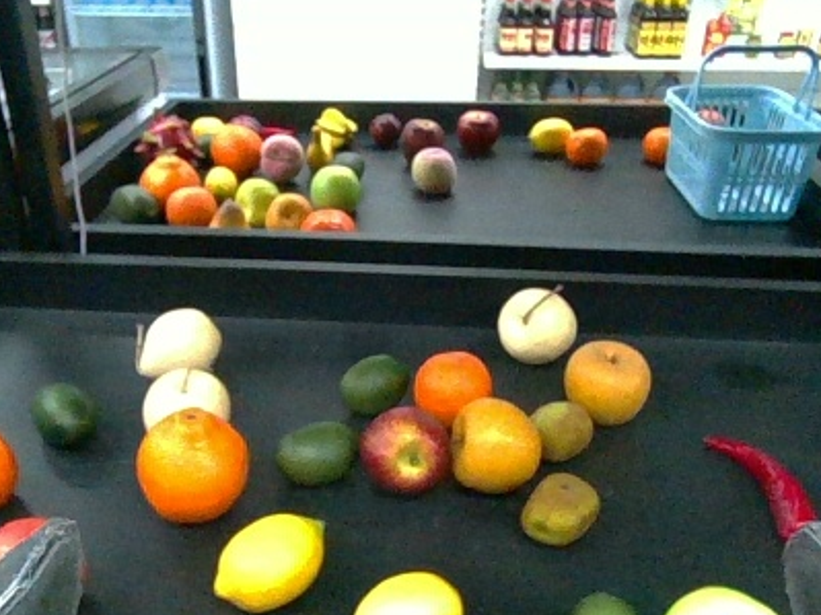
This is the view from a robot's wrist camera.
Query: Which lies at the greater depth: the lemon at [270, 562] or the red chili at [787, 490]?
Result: The red chili, by depth.
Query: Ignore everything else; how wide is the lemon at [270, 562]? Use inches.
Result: 2.9 in, roughly.
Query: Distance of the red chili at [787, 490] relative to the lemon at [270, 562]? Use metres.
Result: 0.457 m
